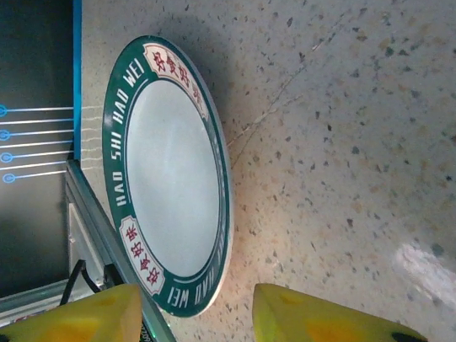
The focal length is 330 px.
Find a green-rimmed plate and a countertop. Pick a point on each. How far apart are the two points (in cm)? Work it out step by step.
Green-rimmed plate: pixel (170, 171), depth ≈ 22.4 cm
Countertop: pixel (359, 98), depth ≈ 10.9 cm
Offset in the image plane ≈ 7.4 cm
Depth offset = 22.4 − 10.9 = 11.5 cm
Straight-line distance = √(offset in the image plane² + depth offset²) = √(7.4² + 11.5²) = 13.7 cm
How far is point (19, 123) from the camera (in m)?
0.465
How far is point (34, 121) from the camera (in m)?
0.475
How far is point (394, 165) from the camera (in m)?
0.103
